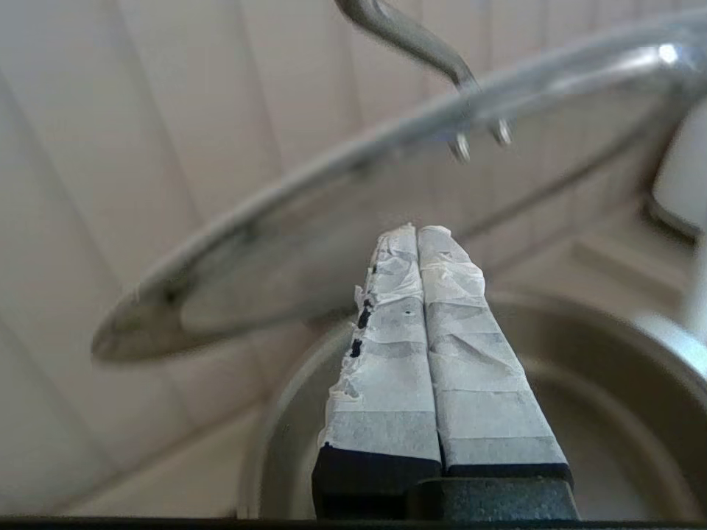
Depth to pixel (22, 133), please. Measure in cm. 30.1 cm
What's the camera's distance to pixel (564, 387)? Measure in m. 0.415 m
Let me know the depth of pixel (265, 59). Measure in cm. 35.3 cm
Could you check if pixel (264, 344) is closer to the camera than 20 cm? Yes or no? No
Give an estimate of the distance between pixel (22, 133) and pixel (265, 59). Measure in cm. 16.3 cm
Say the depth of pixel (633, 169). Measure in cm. 62.6 cm
